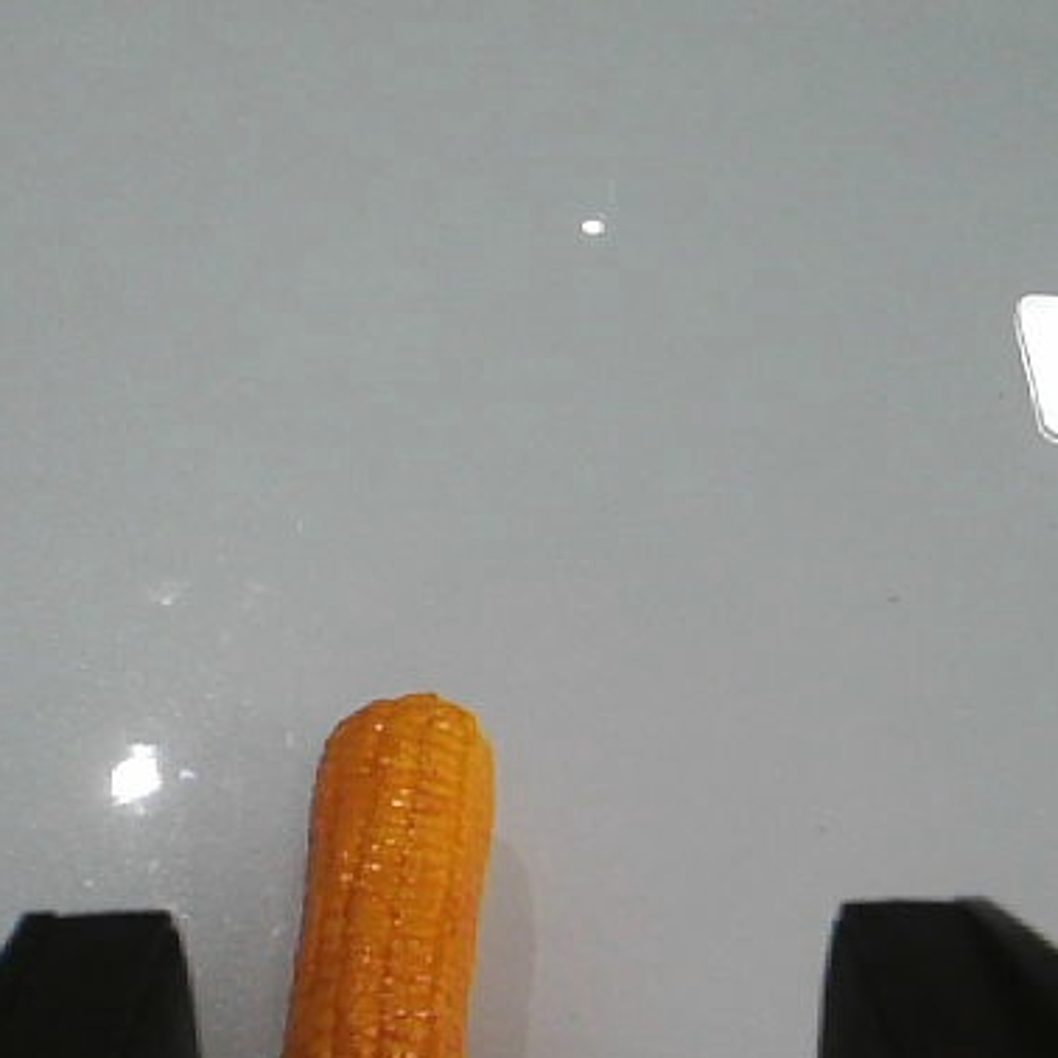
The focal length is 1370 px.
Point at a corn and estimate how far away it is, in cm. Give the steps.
Location: (401, 813)
Edge pixels: (296, 987), (465, 1008)
Size in the image = √((465 - 296)² + (1008 - 987)²) = 170 px
Physical size ≈ 3.8 cm
Distance = focal length × physical size / size in the image = 1370 × 3.8 / 170 = 30.6 cm
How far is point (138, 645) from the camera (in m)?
0.400
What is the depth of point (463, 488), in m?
0.438
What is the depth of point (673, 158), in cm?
54.3
